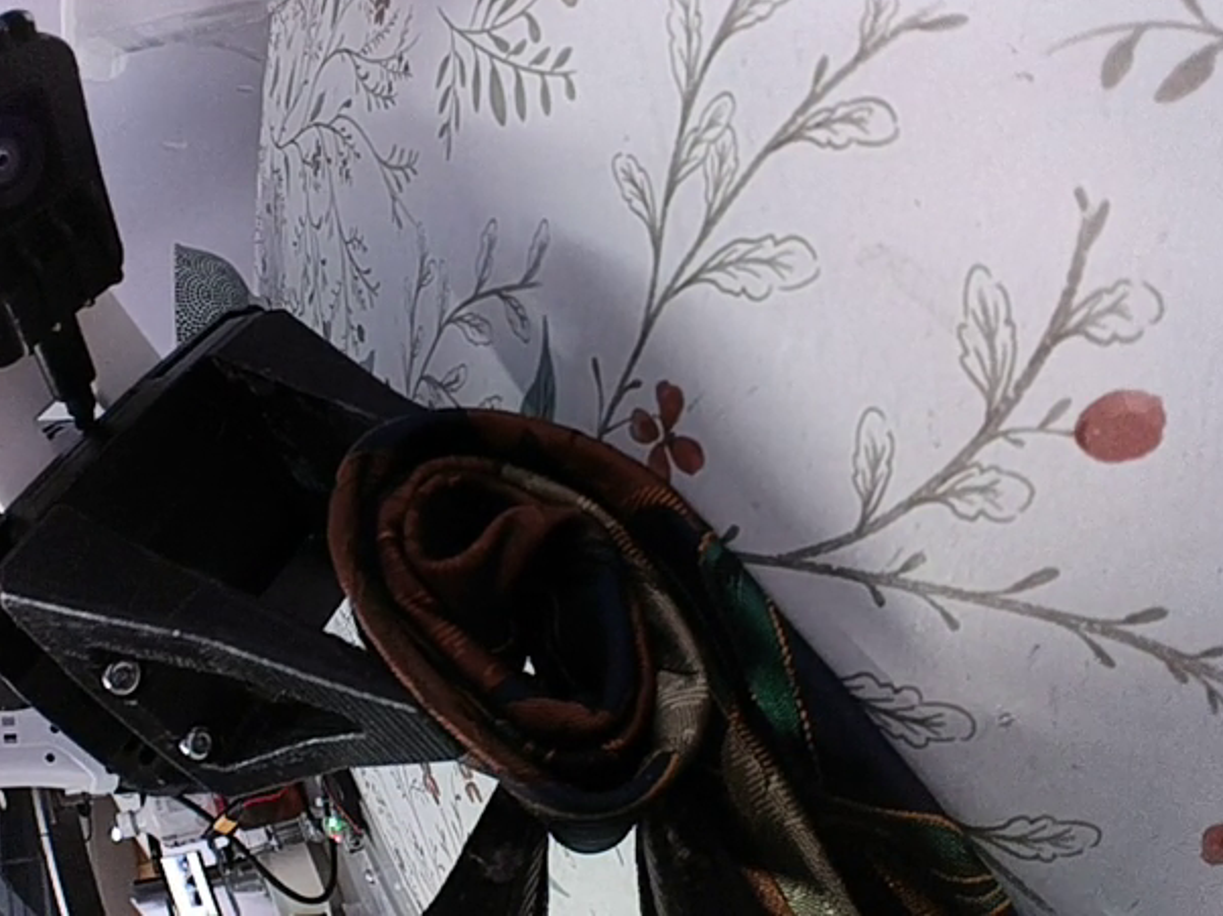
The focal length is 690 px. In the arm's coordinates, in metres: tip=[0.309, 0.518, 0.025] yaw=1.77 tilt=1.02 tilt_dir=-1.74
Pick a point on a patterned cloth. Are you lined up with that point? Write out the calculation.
Patterned cloth: at (537, 585)
Spot straight below the gripper: (659, 749)
Gap right in the picture: about -0.001 m
Gap up in the picture: about 0.033 m
Picture right, in the arm's axes = (cos(yaw), sin(yaw)) = (cos(1.77), sin(1.77)) = (-0.198, 0.980)
Picture up, in the arm's axes = (-sin(yaw), cos(yaw)) = (-0.980, -0.198)
Move = gap right * picture right + gap up * picture up = -0.001 * (-0.198, 0.980) + 0.033 * (-0.980, -0.198) = (-0.032, -0.008) m
New position = tip + move = (0.309, 0.518) + (-0.032, -0.008) = (0.277, 0.510) m
Length of the move = sqrt((-0.032)^2 + (-0.008)^2) = 0.033 m
Lined up (within 0.02 m)? 0.033 >= 0.02, so no
